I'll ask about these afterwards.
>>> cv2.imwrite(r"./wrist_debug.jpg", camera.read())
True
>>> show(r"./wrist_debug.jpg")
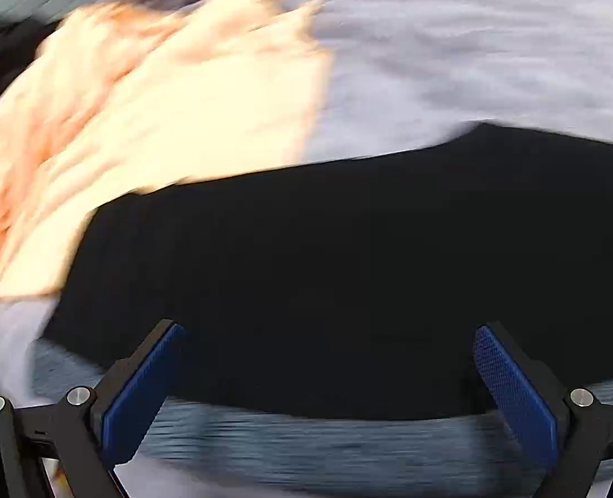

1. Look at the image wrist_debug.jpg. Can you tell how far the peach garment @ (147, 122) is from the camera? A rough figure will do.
Somewhere near 36 centimeters.
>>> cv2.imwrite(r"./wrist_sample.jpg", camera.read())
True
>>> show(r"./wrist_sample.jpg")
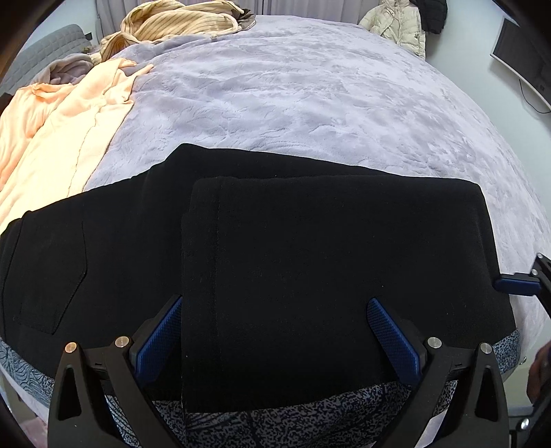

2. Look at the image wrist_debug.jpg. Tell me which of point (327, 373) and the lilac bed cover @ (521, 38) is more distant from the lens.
The lilac bed cover @ (521, 38), by depth.
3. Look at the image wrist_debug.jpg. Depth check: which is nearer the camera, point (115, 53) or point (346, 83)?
Point (346, 83) is closest.
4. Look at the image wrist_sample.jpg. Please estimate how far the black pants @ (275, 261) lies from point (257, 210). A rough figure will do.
The distance is about 3 centimeters.
